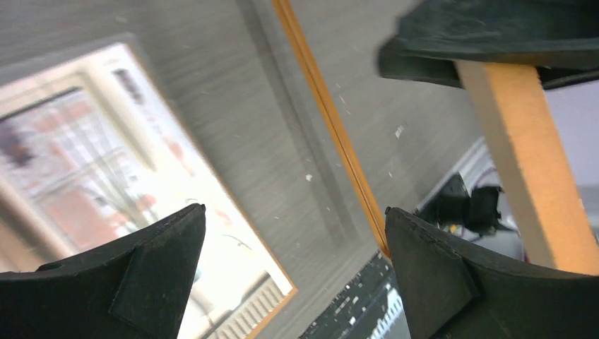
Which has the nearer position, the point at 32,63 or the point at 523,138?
the point at 523,138

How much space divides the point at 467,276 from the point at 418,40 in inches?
3.08

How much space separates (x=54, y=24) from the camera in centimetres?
32.4

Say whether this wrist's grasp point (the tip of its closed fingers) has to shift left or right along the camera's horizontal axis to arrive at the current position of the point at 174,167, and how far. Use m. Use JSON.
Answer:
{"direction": "left", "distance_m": 0.153}

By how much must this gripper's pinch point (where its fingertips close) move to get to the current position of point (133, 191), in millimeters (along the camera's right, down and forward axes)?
(-191, 6, 204)

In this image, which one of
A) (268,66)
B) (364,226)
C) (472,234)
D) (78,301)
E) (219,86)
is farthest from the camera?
(472,234)

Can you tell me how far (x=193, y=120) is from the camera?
39.8cm

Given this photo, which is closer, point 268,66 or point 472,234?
point 268,66

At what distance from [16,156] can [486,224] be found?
0.66 meters

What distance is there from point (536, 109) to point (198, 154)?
1.164ft

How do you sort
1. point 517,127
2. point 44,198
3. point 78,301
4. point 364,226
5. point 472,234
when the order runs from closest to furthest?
point 78,301, point 517,127, point 44,198, point 364,226, point 472,234

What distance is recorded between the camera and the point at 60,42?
326mm

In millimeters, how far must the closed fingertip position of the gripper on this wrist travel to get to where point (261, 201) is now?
299

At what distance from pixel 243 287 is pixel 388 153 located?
1.169 feet

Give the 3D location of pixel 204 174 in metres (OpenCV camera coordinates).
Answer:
(-0.124, 0.003, 0.398)

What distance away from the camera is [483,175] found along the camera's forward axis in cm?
75.9

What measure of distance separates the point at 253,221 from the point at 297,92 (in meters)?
0.21

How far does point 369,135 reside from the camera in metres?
0.56

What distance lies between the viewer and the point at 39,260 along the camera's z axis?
30.6cm

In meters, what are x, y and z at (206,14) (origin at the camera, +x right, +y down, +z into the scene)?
(-0.127, -0.215, 0.414)

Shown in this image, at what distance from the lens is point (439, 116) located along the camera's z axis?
67.7cm

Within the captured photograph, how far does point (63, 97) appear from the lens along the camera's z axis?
323 millimetres

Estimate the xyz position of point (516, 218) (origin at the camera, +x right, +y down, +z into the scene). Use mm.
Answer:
(99, 21, 137)

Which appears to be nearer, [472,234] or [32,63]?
[32,63]

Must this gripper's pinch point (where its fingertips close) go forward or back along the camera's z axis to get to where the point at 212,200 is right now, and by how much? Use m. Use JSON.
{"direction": "forward", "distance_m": 0.252}

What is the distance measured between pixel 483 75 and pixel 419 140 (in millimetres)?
549

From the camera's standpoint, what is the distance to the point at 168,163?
1.231 feet
